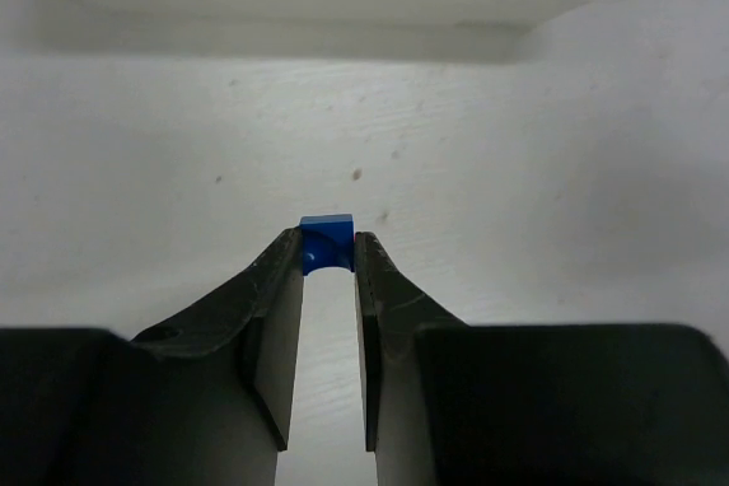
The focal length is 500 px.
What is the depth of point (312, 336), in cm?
25.3
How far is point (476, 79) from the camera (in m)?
0.28
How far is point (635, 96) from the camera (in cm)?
31.2
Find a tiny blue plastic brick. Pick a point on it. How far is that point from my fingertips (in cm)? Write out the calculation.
Where the fingertips would meet: at (337, 242), depth: about 14.9 cm
Tiny blue plastic brick: at (326, 234), depth: about 14.6 cm
Forward = object depth - fingertip depth = 14.6 - 14.9 = -0.3 cm
Right of the fingertips: about -0.3 cm
Down from the fingertips: about -0.2 cm
Straight-line distance = sqrt(forward^2 + right^2 + down^2) = sqrt((-0.3)^2 + (-0.3)^2 + (-0.2)^2) = 0.5 cm
